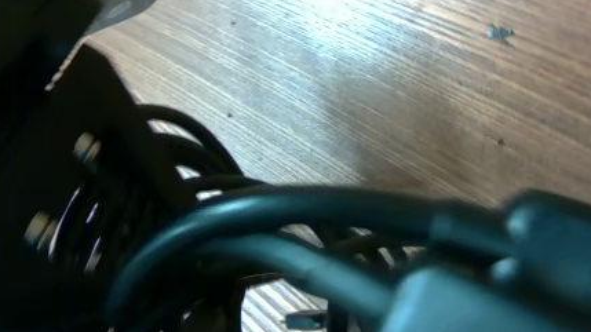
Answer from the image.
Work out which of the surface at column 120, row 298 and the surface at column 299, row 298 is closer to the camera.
The surface at column 120, row 298.
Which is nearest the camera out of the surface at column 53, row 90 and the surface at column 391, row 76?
The surface at column 53, row 90.
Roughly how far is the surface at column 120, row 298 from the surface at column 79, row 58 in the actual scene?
0.054 m.
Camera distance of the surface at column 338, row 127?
0.246 m.
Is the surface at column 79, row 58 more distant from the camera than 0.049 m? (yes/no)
Yes.
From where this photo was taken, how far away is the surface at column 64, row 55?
0.086 m.
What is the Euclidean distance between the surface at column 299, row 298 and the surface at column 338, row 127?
0.099 m.
